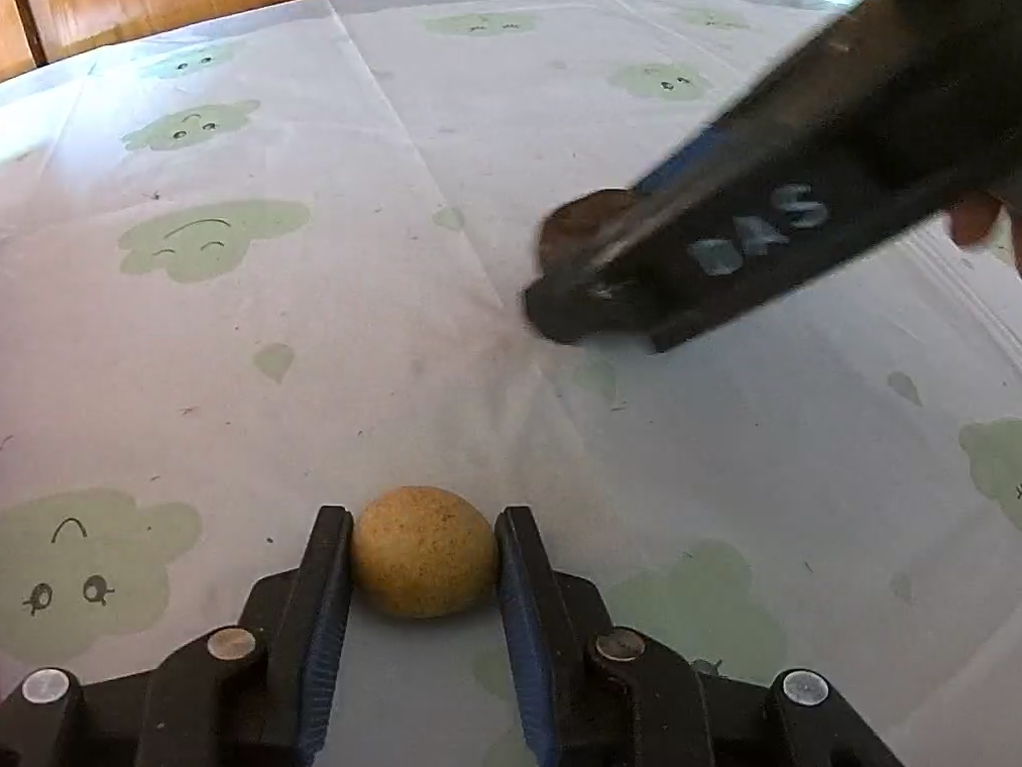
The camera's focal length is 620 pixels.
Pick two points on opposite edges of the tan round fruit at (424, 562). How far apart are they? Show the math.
Physical span ≈ 2.5 cm
Edges: (424, 486), (424, 618)
Apparent span = 618 - 486 = 132 px
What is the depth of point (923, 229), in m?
0.202
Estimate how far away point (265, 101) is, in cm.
27.3
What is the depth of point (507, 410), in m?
0.148
